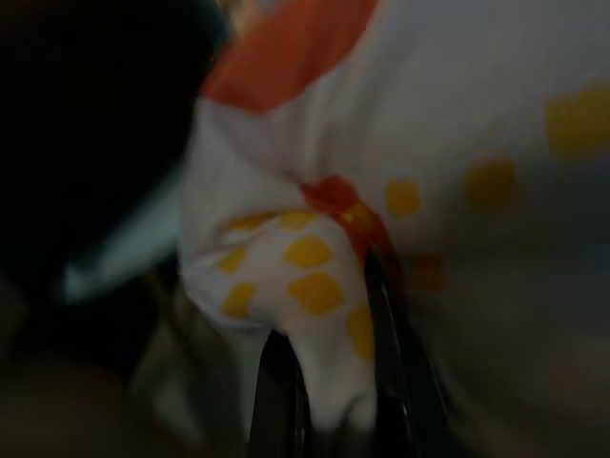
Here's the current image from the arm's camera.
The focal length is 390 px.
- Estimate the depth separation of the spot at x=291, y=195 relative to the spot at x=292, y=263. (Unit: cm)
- 2.3 centimeters
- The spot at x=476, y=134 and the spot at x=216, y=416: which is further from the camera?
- the spot at x=216, y=416
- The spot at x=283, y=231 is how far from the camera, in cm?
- 8.3 centimeters
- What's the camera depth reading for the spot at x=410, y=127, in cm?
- 8.4 centimeters
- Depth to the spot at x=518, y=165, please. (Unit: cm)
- 6.7 centimeters
